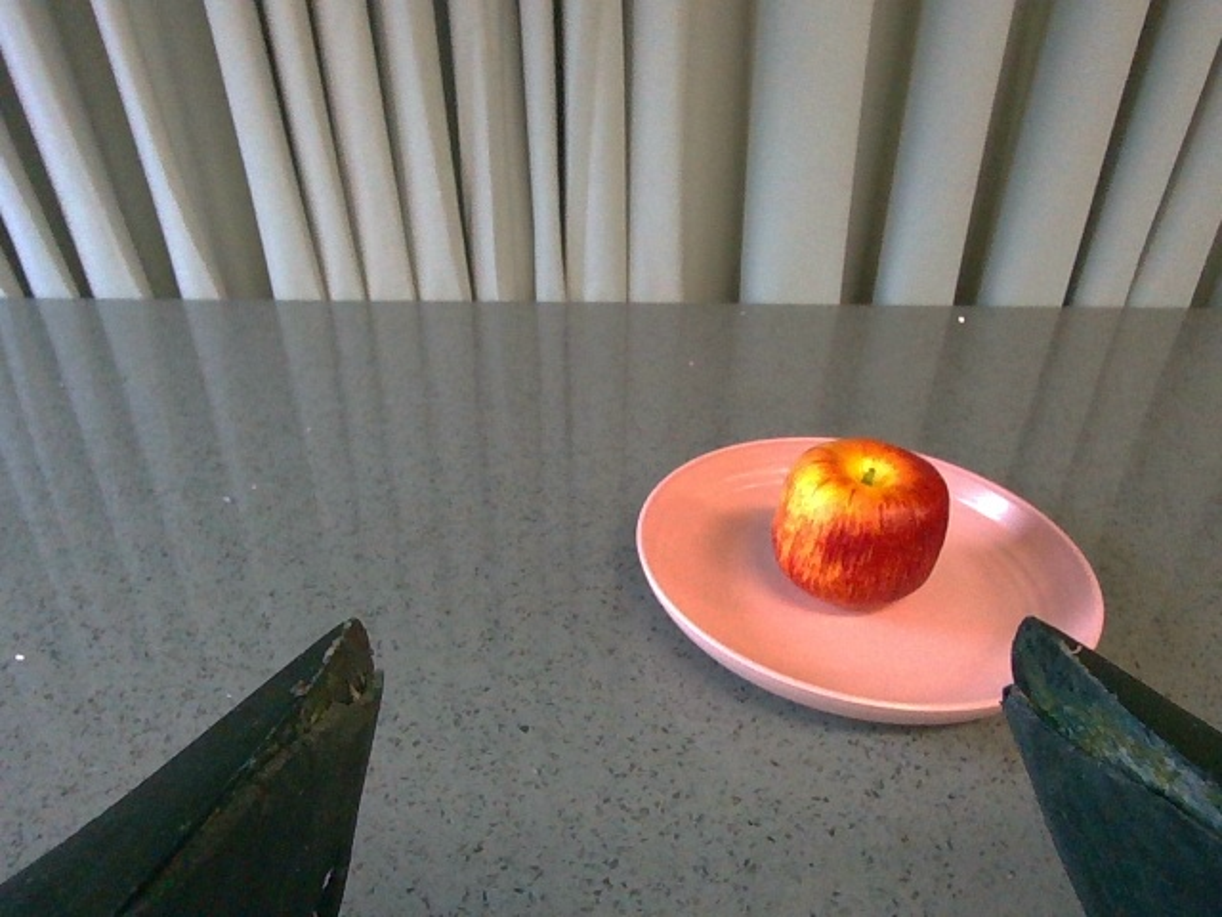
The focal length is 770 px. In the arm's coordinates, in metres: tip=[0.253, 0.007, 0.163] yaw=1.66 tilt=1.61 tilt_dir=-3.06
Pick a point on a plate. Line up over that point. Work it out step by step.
Plate: pixel (927, 658)
Where the gripper would land: below the image
Error right in the image ≈ 0.122 m
Error up in the image ≈ 0.154 m
Image right, in the arm's axes = (cos(yaw), sin(yaw)) = (cos(1.66), sin(1.66)) = (-0.089, 0.996)
Image up, in the arm's axes = (-sin(yaw), cos(yaw)) = (-0.996, -0.089)
Move = error right × image right + error up × image up = 0.122 × (-0.089, 0.996) + 0.154 × (-0.996, -0.089) = (-0.164, 0.108) m
New position = tip + move = (0.253, 0.007) + (-0.164, 0.108) = (0.089, 0.115) m
Distance to move = √((-0.164)² + 0.108²) = 0.196 m
Already lined up (within 0.02 m)? 0.196 ≥ 0.02, so no
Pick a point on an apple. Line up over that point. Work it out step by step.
Apple: pixel (863, 511)
Where the gripper would land: below the image
Error right in the image ≈ 0.093 m
Error up in the image ≈ 0.173 m
Image right, in the arm's axes = (cos(yaw), sin(yaw)) = (cos(1.66), sin(1.66)) = (-0.089, 0.996)
Image up, in the arm's axes = (-sin(yaw), cos(yaw)) = (-0.996, -0.089)
Move = error right × image right + error up × image up = 0.093 × (-0.089, 0.996) + 0.173 × (-0.996, -0.089) = (-0.181, 0.077) m
New position = tip + move = (0.253, 0.007) + (-0.181, 0.077) = (0.072, 0.084) m
Distance to move = √((-0.181)² + 0.077²) = 0.197 m
Already lined up (within 0.02 m)? 0.197 ≥ 0.02, so no
